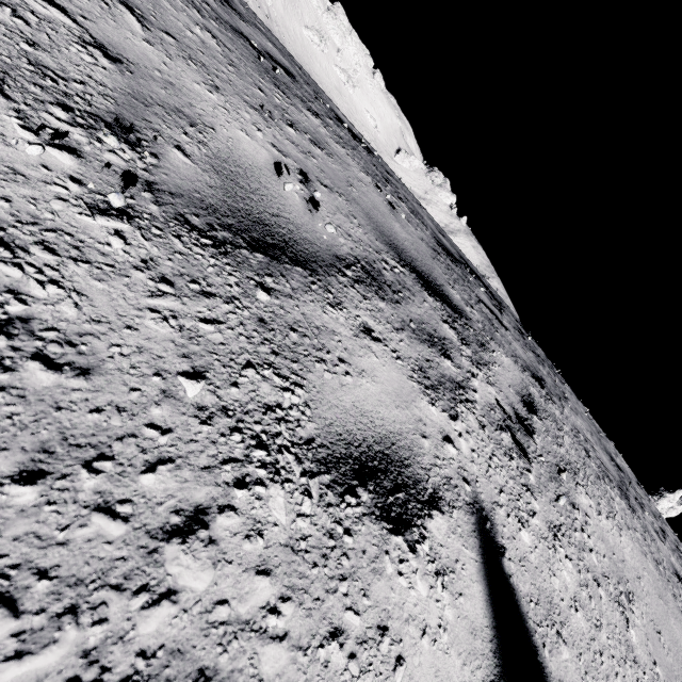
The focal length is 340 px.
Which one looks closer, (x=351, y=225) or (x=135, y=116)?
(x=135, y=116)

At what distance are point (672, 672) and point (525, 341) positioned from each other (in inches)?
180

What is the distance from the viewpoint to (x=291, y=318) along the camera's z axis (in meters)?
1.41

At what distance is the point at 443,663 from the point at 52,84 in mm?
2310

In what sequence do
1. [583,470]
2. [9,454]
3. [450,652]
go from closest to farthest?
[9,454] < [450,652] < [583,470]

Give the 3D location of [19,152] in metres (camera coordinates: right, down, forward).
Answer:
(-0.91, -0.53, 0.96)

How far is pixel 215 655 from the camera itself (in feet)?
2.32

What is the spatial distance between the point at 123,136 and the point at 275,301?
0.82 meters

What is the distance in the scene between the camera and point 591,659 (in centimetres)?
170

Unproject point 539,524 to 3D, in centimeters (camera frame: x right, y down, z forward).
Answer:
(118, 109, 203)

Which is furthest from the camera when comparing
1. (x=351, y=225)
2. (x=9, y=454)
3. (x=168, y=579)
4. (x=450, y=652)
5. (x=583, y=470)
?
(x=583, y=470)

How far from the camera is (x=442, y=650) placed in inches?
43.3

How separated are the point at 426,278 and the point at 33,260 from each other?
101 inches

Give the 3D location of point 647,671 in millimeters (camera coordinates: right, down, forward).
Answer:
(1850, 1997, 2059)

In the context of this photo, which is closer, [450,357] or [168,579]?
[168,579]

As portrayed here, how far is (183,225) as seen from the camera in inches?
49.6

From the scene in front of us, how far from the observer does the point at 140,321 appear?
96 cm

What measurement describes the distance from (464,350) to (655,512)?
787 centimetres

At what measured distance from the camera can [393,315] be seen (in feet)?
6.83

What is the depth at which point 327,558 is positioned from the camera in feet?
3.23

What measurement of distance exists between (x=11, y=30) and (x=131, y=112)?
0.38m

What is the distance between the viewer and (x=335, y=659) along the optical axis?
86cm

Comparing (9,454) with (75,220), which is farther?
(75,220)
